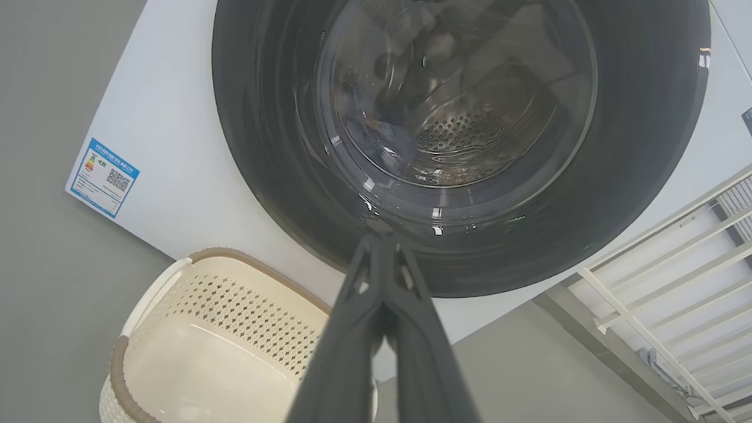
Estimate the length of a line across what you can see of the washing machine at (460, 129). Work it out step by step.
Physical span ≈ 79.4 cm
Edges: (88, 129), (749, 129)
Span in the image = 749 - 88 = 661 px
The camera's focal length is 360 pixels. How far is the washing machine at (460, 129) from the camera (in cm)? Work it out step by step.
Depth = focal length · physical span / span in the image = 360 · 79.4 / 661 = 43.2 cm
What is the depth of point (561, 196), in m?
0.425
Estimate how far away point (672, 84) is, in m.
0.337
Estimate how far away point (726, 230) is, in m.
1.358
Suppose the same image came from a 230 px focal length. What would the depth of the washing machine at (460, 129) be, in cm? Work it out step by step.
Depth = focal length · physical span / span in the image = 230 · 79.4 / 661 = 27.6 cm
